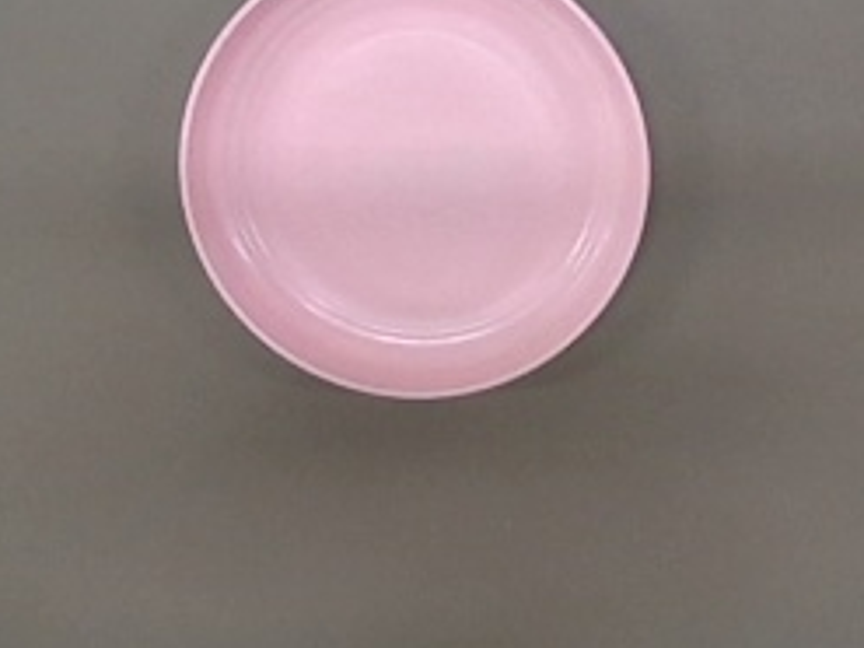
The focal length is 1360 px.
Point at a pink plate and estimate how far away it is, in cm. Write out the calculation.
Location: (411, 120)
Opposite edges: (183, 168), (648, 168)
Size in pixels = 648 - 183 = 465 px
Physical size: about 19.8 cm
Depth = focal length * physical size / size in pixels = 1360 * 19.8 / 465 = 57.9 cm
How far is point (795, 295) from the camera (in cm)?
60.8
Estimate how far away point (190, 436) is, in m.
0.630
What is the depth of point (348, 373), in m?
0.596
